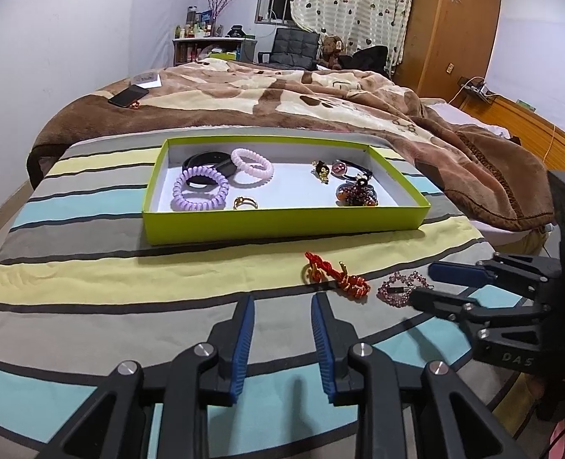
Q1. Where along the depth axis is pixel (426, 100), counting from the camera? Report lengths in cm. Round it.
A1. 154

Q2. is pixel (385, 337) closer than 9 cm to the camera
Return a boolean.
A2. False

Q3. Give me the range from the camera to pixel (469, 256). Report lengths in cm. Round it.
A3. 24

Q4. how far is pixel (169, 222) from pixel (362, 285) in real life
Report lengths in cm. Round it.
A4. 15

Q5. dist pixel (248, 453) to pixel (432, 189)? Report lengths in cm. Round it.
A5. 40

